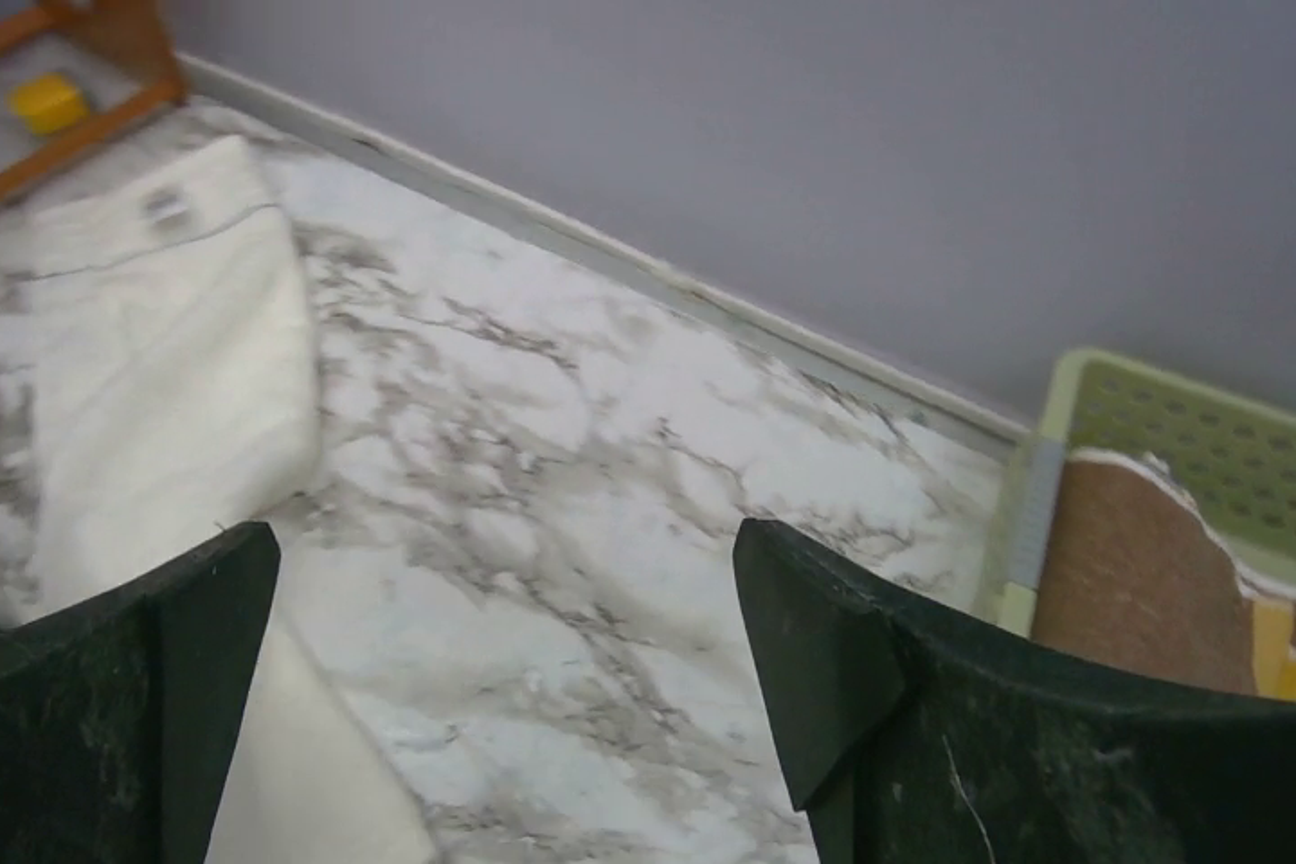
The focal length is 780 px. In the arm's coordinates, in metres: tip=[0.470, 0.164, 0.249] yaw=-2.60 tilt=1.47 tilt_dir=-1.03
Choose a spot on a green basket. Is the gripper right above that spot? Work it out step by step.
Green basket: pixel (1133, 409)
Going straight down, the gripper lands at: (523, 779)
Error right in the image ≈ 0.305 m
Error up in the image ≈ 0.156 m
Image right, in the arm's axes = (cos(yaw), sin(yaw)) = (cos(-2.60), sin(-2.60)) = (-0.857, -0.516)
Image up, in the arm's axes = (-sin(yaw), cos(yaw)) = (0.516, -0.857)
Move = error right · image right + error up · image up = 0.305 · (-0.857, -0.516) + 0.156 · (0.516, -0.857) = (-0.181, -0.291) m
Goal = tip + move = (0.470, 0.164) + (-0.181, -0.291) = (0.289, -0.127) m
Length of the move = √((-0.181)² + (-0.291)²) = 0.343 m
Lined up (within 0.02 m)? 0.343 ≥ 0.02, so no
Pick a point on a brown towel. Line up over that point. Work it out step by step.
Brown towel: pixel (1143, 611)
Going straight down, the gripper lands at: (523, 779)
Error right in the image ≈ 0.263 m
Error up in the image ≈ 0.051 m
Image right, in the arm's axes = (cos(yaw), sin(yaw)) = (cos(-2.60), sin(-2.60)) = (-0.857, -0.516)
Image up, in the arm's axes = (-sin(yaw), cos(yaw)) = (0.516, -0.857)
Move = error right · image right + error up · image up = 0.263 · (-0.857, -0.516) + 0.051 · (0.516, -0.857) = (-0.199, -0.179) m
Goal = tip + move = (0.470, 0.164) + (-0.199, -0.179) = (0.271, -0.015) m
Length of the move = √((-0.199)² + (-0.179)²) = 0.268 m
Lined up to begin with (within 0.02 m)? 0.268 ≥ 0.02, so no
